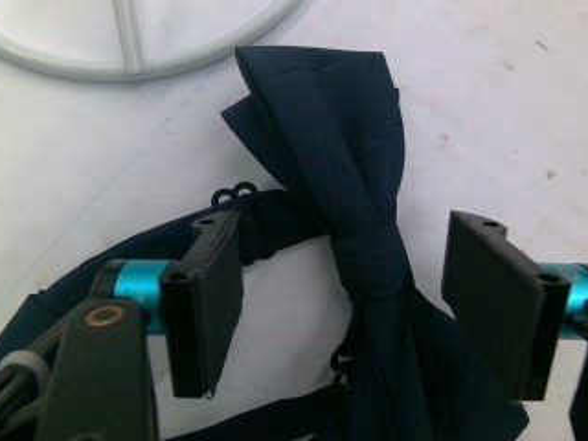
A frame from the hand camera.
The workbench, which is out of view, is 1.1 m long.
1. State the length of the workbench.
1.1 m
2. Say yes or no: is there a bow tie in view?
Yes, there is a bow tie in view.
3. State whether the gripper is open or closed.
The gripper is open, with its two jaws apart.
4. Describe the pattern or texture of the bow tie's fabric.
The fabric is a plain solid colour with creases and folds.
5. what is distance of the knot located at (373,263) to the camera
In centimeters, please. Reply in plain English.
From where the picture was taken, the knot located at (373,263) is about 8.8 centimetres away.
